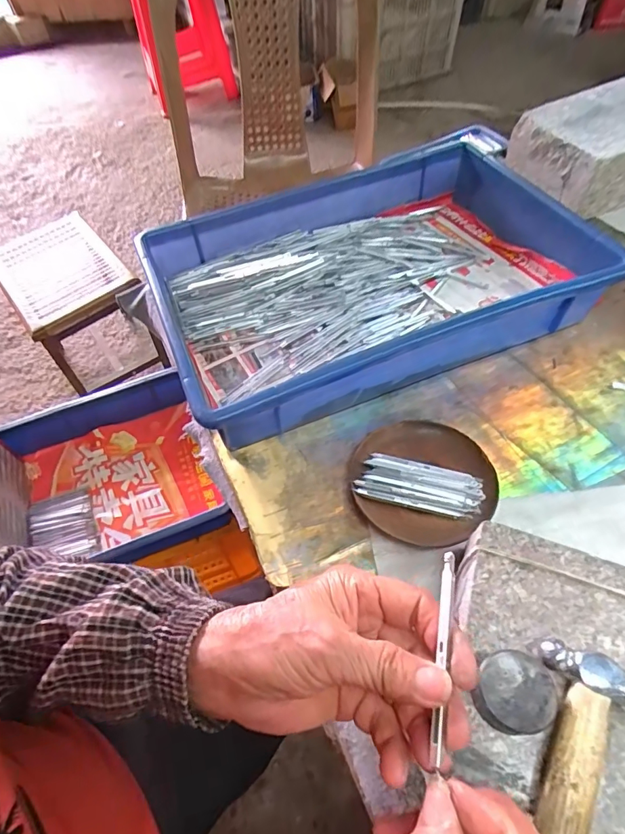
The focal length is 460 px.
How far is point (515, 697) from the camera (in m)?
0.235
